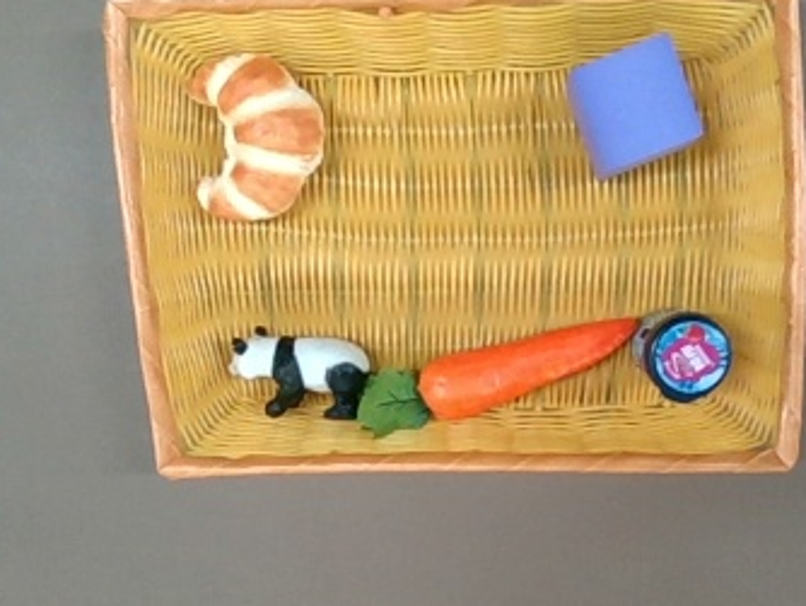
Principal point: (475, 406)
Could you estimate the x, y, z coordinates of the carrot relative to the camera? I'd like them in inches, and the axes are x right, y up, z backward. (1.0, 0.8, -23.4)
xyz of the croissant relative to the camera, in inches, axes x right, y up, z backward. (-5.1, 6.4, -21.9)
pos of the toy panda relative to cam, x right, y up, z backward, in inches (-4.3, 1.1, -23.5)
